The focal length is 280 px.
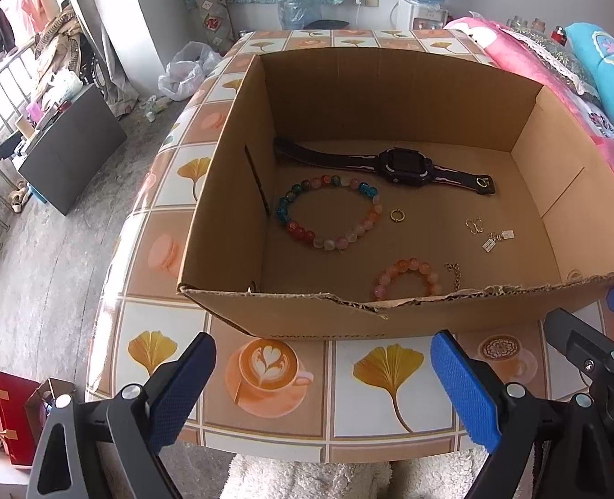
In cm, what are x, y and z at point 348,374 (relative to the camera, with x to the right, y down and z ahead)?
(2.9, 8.9, 18.2)

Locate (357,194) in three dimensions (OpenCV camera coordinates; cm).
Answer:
(4.7, -5.1, 25.0)

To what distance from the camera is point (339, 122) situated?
26.8 cm

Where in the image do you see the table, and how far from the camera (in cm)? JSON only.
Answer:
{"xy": [358, 428], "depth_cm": 16.2}

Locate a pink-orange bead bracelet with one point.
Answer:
(406, 279)

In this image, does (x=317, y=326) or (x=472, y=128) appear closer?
(x=317, y=326)

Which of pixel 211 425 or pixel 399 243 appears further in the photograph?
pixel 399 243

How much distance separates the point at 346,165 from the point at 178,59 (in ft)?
5.213

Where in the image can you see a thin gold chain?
[457,275]

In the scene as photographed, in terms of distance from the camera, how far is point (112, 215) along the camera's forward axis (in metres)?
0.939

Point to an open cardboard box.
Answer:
(322, 318)

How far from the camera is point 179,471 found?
0.521m

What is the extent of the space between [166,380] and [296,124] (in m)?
0.264

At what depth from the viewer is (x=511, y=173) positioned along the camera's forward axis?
252 millimetres

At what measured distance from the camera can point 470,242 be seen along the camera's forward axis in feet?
0.715

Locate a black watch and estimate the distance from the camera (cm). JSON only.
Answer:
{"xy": [406, 165], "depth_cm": 24.6}

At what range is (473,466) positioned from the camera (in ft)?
0.479

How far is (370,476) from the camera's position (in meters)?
0.182

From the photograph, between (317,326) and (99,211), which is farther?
(99,211)

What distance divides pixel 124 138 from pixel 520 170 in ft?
5.402

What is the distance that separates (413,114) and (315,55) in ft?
0.388

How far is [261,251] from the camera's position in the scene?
22.4 cm

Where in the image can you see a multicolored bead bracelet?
[329, 212]
